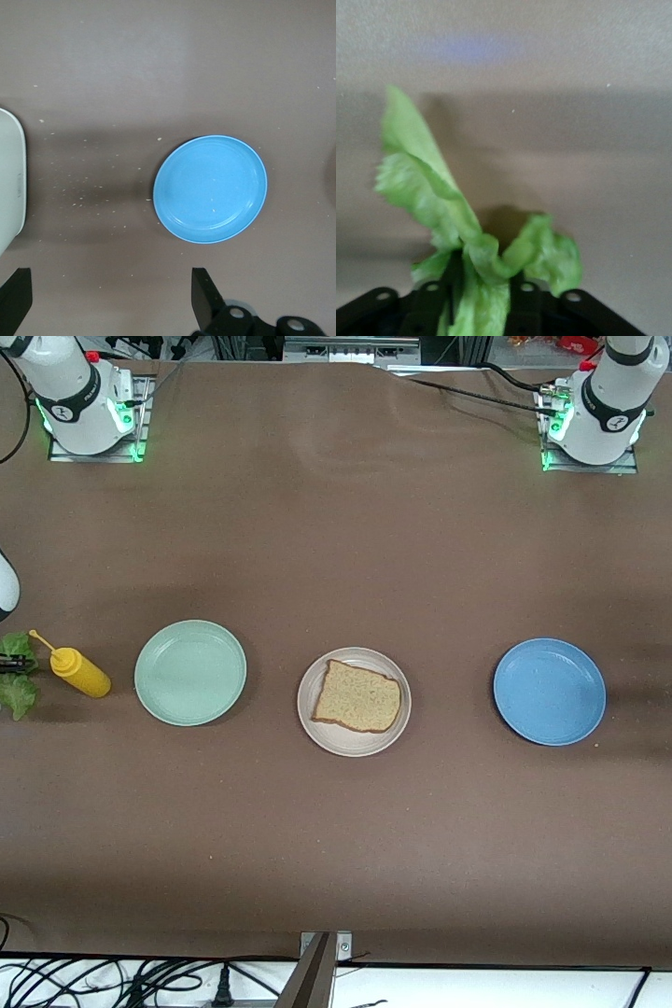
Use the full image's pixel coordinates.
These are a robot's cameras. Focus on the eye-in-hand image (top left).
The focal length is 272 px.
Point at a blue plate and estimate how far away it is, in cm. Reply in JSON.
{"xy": [211, 189], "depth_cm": 48.4}
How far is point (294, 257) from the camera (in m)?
0.54
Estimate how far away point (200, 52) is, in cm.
42.4
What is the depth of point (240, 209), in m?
0.49
